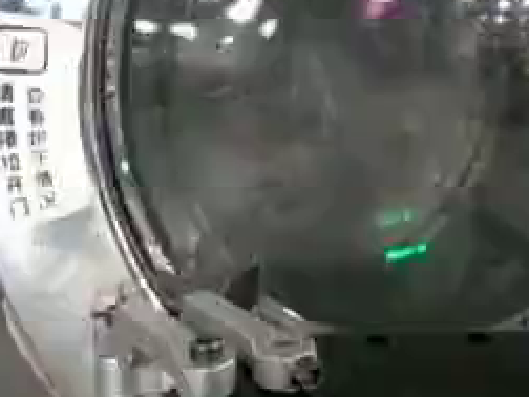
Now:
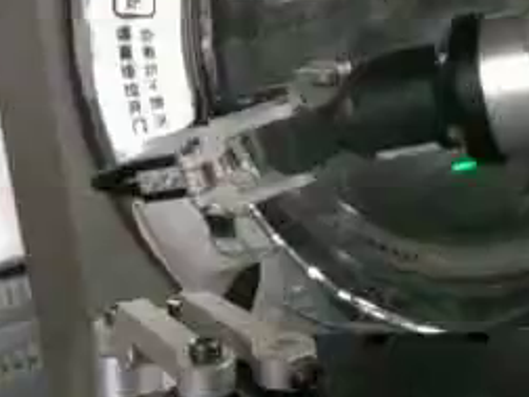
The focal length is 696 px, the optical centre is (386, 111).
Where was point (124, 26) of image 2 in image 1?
[6, 83]
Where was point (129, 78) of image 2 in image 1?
[8, 148]
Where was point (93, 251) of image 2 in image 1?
out of view
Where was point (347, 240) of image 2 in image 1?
hidden
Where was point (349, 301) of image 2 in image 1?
out of view
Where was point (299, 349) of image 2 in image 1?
on the gripper
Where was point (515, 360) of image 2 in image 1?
on the gripper
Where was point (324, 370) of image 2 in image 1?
on the gripper
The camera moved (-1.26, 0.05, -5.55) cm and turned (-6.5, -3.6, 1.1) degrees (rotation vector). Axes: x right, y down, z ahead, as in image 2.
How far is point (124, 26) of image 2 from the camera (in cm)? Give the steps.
Match in image 1: (6, 83)
Lens distortion: small
With the camera's turn undone = (6, 83) rotated by (6.5, 3.6, -1.1) degrees = (56, 12)
Shift in x = 56 - 124 = -68 px
Pixels from centre = 56 - 386 = -330 px
Depth = (focal length * move right - pixels from centre * move ahead) / shift = (696 * (-1.26) - (-330) * (-5.55)) / (-68) = (-876.96 - 1831.5) / (-68) = -2708.46 / (-68) = 39.8 cm
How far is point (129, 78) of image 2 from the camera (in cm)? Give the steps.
Match in image 1: (8, 148)
Lens distortion: small
With the camera's turn undone = (8, 148) rotated by (6.5, 3.6, -1.1) degrees = (63, 76)
Shift in x = 63 - 129 = -66 px
Pixels from centre = 63 - 386 = -323 px
Depth = (focal length * move right - pixels from centre * move ahead) / shift = (696 * (-1.26) - (-323) * (-5.55)) / (-66) = (-876.96 - 1792.65) / (-66) = -2669.61 / (-66) = 40.4 cm
